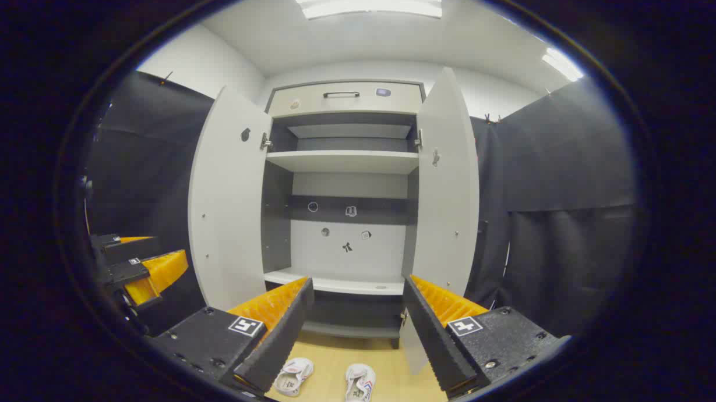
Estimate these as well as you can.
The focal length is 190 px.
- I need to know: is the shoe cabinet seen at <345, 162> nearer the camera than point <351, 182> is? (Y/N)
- Y
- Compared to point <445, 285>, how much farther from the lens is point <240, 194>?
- Measured from the camera, point <240, 194> sits behind point <445, 285> by 14.6 centimeters.
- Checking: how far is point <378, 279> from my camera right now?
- The distance between the lens and point <378, 279> is 65.6 centimeters.
